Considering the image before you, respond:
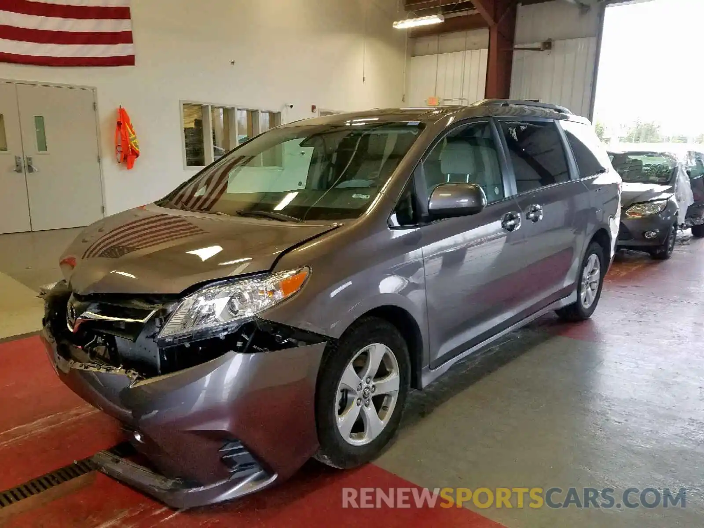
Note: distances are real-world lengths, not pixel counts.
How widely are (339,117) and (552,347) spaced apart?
222 centimetres

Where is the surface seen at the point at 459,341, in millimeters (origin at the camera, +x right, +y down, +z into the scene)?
(562, 404, 2809)

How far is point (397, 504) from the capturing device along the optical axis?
2139 mm

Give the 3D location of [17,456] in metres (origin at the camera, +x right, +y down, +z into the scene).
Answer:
(-1.53, 0.88, 2.45)

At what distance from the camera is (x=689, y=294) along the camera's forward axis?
18.1 ft

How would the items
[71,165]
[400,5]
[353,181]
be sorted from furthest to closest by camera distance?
[400,5] > [71,165] > [353,181]

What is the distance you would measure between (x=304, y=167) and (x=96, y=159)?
786cm

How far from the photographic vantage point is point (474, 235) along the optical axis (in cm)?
277

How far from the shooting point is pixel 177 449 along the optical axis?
6.08 feet

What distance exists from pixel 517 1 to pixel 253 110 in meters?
7.38

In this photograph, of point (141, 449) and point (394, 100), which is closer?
point (141, 449)

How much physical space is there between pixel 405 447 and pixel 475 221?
1.18m

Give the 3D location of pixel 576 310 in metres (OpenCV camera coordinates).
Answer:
(1.81, 0.37, 4.32)

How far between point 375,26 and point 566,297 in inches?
491

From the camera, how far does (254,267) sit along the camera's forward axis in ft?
6.29

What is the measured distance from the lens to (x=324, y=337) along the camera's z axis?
2.01 meters

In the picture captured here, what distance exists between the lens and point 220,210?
2.61 meters

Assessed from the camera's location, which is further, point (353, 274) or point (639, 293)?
point (639, 293)

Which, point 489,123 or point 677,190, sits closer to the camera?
point 489,123

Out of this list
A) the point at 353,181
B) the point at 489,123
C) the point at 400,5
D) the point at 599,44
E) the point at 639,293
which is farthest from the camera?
the point at 400,5

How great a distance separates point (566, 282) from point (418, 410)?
66.0 inches

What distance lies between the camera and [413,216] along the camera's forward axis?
8.09ft

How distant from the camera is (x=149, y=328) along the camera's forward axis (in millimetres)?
1840
